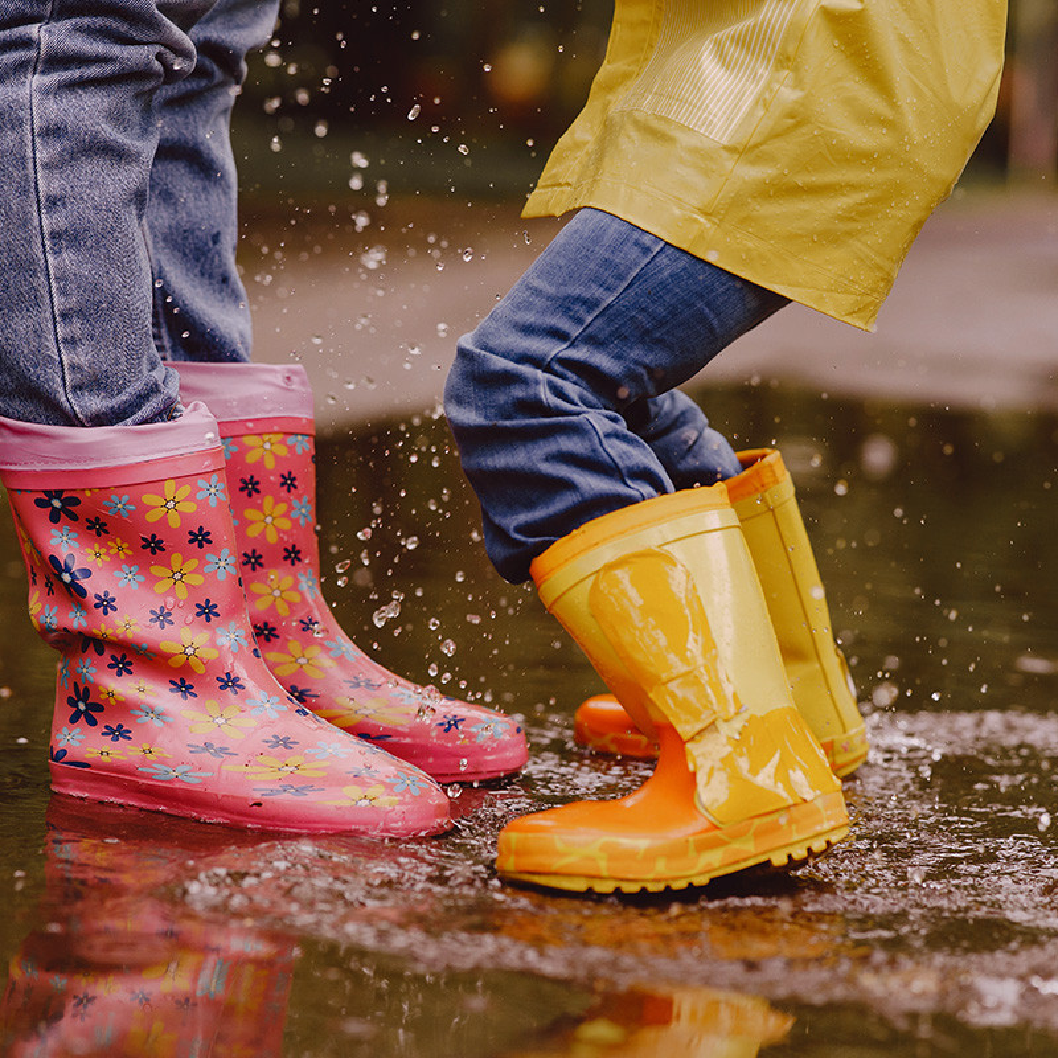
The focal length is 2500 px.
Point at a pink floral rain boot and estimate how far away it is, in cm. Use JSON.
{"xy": [296, 597], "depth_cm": 143.3}
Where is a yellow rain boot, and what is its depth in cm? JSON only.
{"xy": [683, 700], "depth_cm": 121.5}
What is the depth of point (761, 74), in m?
1.204
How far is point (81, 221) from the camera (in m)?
1.262
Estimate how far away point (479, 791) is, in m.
1.377
